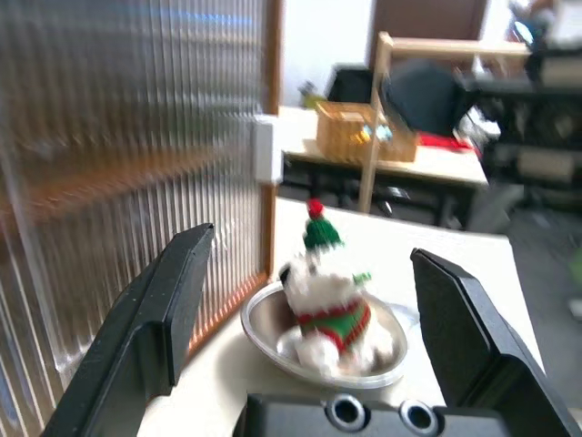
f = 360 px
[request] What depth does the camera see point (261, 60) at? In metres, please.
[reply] Depth: 0.316 metres.
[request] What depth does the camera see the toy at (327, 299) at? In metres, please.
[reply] Depth: 0.285 metres.
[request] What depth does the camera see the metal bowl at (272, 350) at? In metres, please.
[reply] Depth: 0.292 metres.
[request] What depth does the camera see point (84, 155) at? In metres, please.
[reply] Depth: 0.184 metres.
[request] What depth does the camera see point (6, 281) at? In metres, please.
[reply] Depth: 0.161 metres.
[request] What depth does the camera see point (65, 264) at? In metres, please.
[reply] Depth: 0.186 metres.
